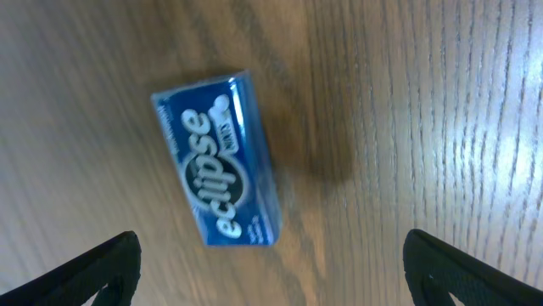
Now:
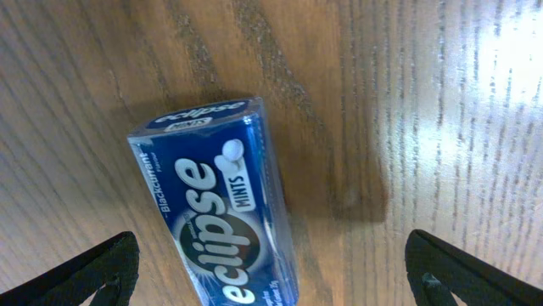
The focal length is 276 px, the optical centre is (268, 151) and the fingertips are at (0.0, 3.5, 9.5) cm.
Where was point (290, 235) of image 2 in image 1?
[275, 189]
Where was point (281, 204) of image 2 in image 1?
[265, 159]
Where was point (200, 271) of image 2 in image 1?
[200, 205]
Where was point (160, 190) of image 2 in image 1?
[173, 134]
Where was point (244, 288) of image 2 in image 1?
[233, 222]
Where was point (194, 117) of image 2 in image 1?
[199, 83]
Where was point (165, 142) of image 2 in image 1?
[176, 97]
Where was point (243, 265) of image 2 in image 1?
[231, 200]
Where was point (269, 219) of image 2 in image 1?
[250, 160]
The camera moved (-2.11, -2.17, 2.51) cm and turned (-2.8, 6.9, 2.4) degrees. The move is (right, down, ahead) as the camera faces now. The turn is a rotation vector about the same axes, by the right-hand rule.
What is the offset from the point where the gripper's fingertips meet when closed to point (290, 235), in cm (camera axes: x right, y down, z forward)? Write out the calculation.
Same point in image 1: (275, 189)
Lens distortion: small
Without the rotation = (275, 189) rotated by (2.8, -6.9, -2.4) degrees = (243, 176)
Disparity in y = 176 - 235 = -59 px
Pixels from centre = 176 - 151 = 25 px
Depth = (focal length * move down - pixels from centre * move ahead) / disparity = (276 * (-2.17) - 25 * 2.51) / (-59) = (-598.92 - 62.75) / (-59) = -661.67 / (-59) = 11.2 cm
Right of the camera = (x - centre x) * depth / focal length = (290 - 268) * 11.2 / 276 = 0.9 cm
Down from the camera = (y - centre y) * depth / focal length = (235 - 151) * 11.2 / 276 = 3.4 cm
From the fingertips = (right, down, depth) - fingertips = (0.9, 3.4, 11.2) - (0.0, 3.5, 9.5) = (0.9, -0.1, 1.7) cm
Between the fingers? no
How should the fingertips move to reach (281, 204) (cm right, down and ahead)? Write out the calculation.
Same point in image 1: (265, 159)
Lens distortion: small
Without the rotation = (265, 159) rotated by (2.8, -6.9, -2.4) degrees = (232, 146)
Disparity in y = 146 - 204 = -58 px
Pixels from centre = 146 - 151 = -5 px
Depth = (focal length * move down - pixels from centre * move ahead) / disparity = (276 * (-2.17) - (-5) * 2.51) / (-58) = (-598.92 - (-12.55)) / (-58) = -586.37 / (-58) = 10.1 cm
Right of the camera = (x - centre x) * depth / focal length = (281 - 268) * 10.1 / 276 = 0.5 cm
Down from the camera = (y - centre y) * depth / focal length = (204 - 151) * 10.1 / 276 = 1.9 cm
From the fingertips = (right, down, depth) - fingertips = (0.5, 1.9, 10.1) - (0.0, 3.5, 9.5) = (0.5, -1.6, 0.6) cm
Between the fingers? maybe
